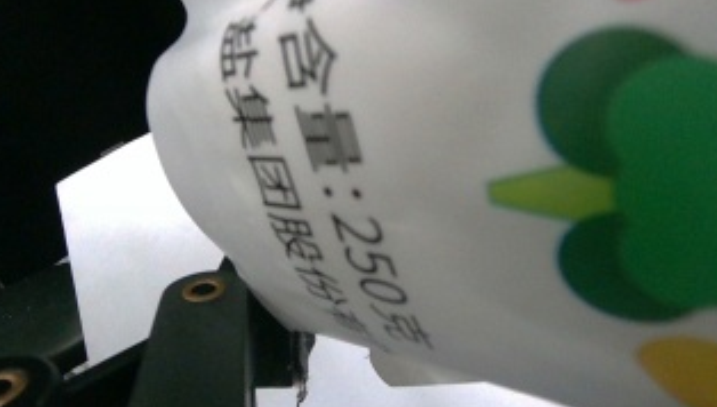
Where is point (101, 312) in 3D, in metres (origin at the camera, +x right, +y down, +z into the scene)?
(-0.128, 0.054, 0.248)

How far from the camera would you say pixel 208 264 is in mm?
249

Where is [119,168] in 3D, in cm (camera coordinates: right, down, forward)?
(-16.7, -2.5, 34.5)

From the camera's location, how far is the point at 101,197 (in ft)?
1.061

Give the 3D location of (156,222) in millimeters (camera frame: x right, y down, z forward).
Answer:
(-117, 11, 287)

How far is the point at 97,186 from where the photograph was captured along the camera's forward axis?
0.336 meters

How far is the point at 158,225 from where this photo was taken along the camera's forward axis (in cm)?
28.5

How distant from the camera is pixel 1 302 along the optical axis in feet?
1.071

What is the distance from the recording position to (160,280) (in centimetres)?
25.1

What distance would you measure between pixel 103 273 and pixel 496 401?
8.36 inches

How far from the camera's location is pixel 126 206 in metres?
0.309

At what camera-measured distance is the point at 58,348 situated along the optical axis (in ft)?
0.944

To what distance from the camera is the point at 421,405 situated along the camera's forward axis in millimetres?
168
